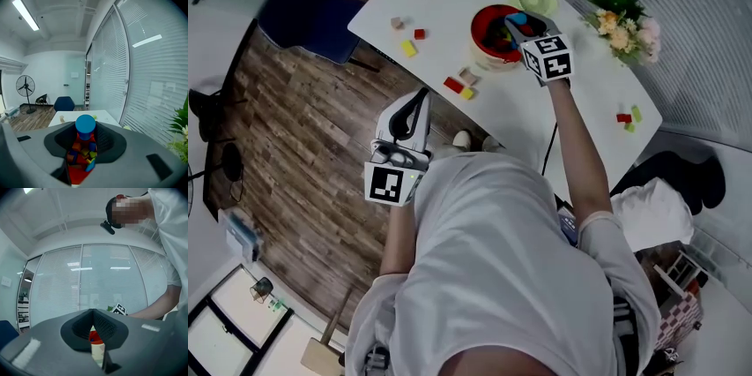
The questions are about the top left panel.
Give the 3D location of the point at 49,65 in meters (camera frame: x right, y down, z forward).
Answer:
(-1.783, -1.180, 1.659)

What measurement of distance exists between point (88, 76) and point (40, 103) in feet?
8.550

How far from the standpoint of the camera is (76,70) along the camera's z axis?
2067 millimetres

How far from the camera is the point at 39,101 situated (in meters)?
1.563

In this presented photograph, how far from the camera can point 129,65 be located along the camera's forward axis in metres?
0.377

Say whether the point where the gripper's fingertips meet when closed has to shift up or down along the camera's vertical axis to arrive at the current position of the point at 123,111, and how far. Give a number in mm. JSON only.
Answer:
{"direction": "down", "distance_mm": 92}

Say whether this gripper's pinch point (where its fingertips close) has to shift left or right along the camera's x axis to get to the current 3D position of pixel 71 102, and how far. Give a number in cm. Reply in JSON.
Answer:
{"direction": "left", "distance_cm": 48.6}

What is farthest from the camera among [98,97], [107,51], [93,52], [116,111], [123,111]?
[93,52]

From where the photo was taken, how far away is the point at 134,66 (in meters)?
0.346

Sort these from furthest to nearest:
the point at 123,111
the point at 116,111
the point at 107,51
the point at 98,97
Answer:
the point at 98,97 → the point at 107,51 → the point at 116,111 → the point at 123,111

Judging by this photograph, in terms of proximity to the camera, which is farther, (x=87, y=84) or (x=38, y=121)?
(x=87, y=84)

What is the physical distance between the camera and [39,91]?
174.4 centimetres

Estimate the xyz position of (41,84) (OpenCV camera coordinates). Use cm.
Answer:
(-218.6, -41.1, 173.5)

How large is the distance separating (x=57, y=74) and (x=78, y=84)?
0.993 m

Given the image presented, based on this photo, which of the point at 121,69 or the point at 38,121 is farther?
the point at 38,121

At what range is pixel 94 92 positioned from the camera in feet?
3.857

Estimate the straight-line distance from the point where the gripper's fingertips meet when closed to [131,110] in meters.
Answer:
0.436

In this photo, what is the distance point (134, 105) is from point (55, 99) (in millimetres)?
2635

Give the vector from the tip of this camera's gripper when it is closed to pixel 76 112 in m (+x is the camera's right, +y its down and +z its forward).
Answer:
(-0.180, 0.159, 0.496)

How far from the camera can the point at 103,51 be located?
0.740 metres

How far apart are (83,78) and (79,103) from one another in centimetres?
113.3

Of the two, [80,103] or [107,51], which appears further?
[80,103]

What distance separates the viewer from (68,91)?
217.3cm

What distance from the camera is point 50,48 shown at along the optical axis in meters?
1.489

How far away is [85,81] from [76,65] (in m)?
0.776

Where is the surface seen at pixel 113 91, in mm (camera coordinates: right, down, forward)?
(212, -29, 580)

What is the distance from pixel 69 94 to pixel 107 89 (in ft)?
6.423
